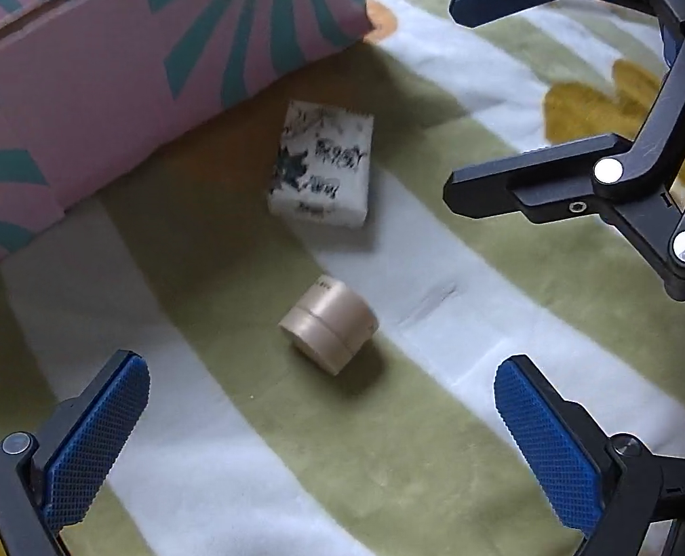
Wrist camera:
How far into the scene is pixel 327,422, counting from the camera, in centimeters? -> 16.5 centimetres
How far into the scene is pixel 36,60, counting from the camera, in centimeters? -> 11.3 centimetres
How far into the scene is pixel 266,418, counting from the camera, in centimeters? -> 16.3 centimetres
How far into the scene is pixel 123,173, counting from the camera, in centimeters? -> 18.7 centimetres
